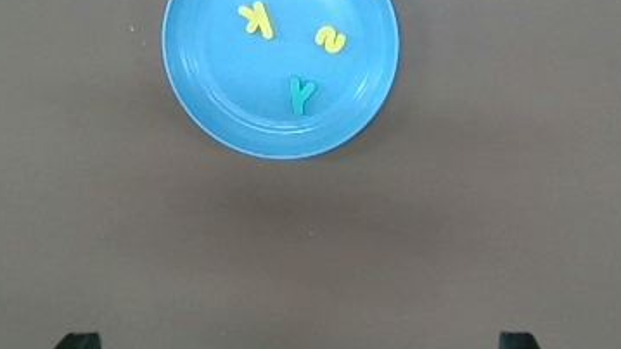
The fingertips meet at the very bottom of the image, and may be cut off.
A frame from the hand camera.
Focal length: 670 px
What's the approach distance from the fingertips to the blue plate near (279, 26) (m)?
It's 0.424 m.
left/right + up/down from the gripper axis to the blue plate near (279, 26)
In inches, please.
Move 1.8 in to the left and 3.3 in up.
